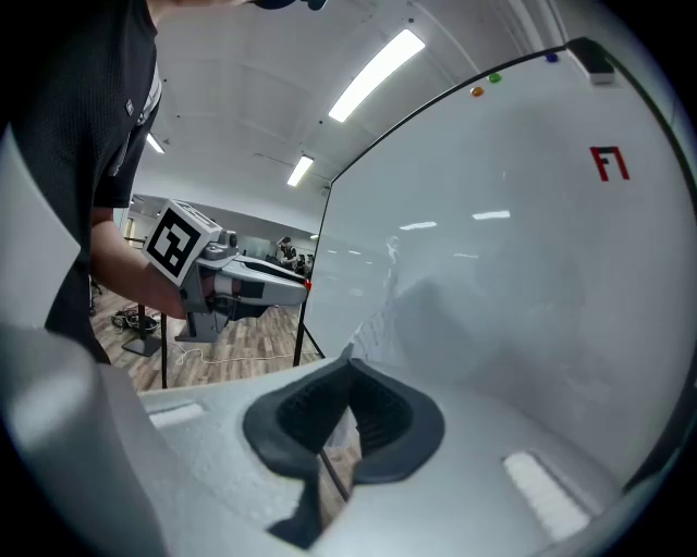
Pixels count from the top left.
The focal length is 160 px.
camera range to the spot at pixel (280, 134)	253 centimeters
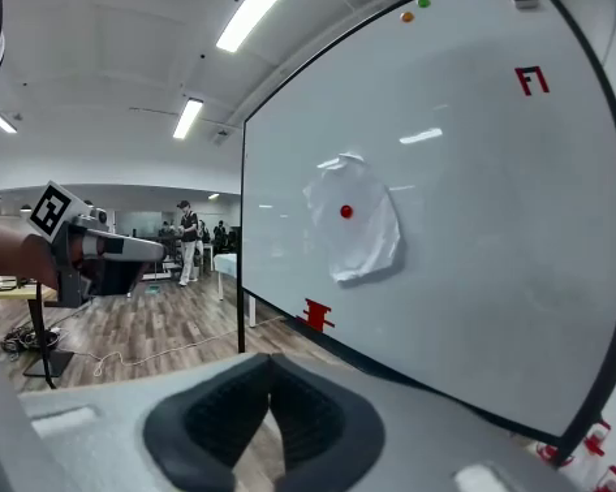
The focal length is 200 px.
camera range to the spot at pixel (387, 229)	39 centimeters
